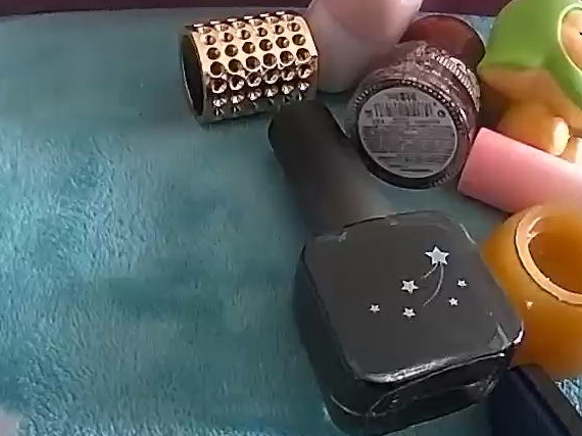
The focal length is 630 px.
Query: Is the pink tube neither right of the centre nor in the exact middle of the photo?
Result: No.
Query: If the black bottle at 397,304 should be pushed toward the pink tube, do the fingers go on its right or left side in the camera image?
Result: Left.
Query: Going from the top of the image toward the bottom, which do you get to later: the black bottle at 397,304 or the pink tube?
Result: The black bottle.
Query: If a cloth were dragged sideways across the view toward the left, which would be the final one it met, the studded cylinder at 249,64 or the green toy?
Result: The studded cylinder.
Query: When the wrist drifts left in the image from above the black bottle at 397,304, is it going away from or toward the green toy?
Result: Away from.
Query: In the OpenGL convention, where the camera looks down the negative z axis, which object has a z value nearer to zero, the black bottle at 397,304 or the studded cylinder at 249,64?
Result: The black bottle.
